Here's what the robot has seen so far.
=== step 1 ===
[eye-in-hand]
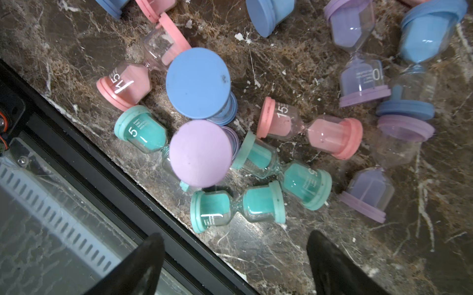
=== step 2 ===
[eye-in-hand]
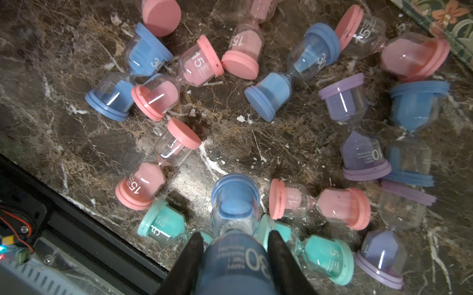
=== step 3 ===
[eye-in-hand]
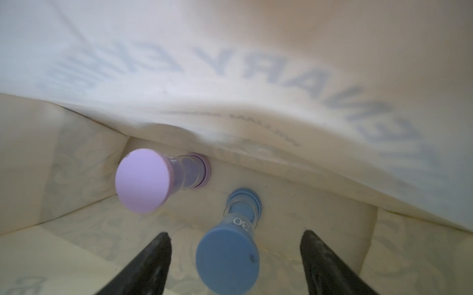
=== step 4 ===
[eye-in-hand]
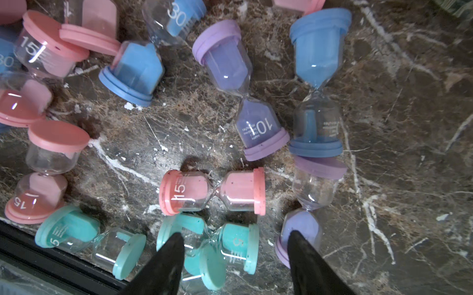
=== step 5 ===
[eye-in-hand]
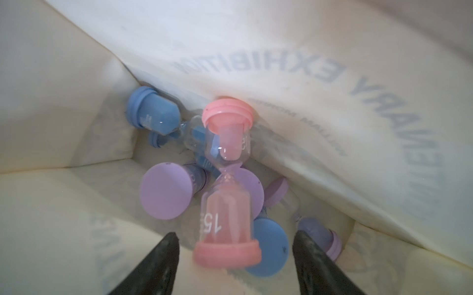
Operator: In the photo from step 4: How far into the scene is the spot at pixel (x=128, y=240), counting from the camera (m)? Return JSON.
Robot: {"answer_m": 0.188}
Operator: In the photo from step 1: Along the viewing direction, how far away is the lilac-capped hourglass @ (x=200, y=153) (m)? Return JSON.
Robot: {"answer_m": 0.109}
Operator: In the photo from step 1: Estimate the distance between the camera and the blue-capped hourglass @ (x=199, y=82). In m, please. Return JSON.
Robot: {"answer_m": 0.108}
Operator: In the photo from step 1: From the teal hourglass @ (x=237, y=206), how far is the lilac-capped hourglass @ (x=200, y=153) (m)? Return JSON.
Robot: {"answer_m": 0.102}
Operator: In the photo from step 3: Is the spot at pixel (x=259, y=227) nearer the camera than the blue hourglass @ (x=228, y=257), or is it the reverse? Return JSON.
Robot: {"answer": "blue hourglass @ (x=228, y=257)"}
